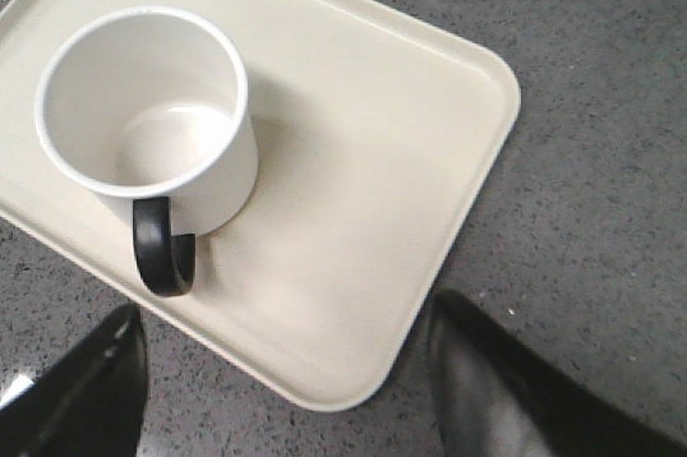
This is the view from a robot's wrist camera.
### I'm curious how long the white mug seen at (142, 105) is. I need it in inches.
Best guess, 5 in.

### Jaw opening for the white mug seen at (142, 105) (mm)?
Roughly 82 mm.

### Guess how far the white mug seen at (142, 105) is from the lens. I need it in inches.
14 in, roughly.

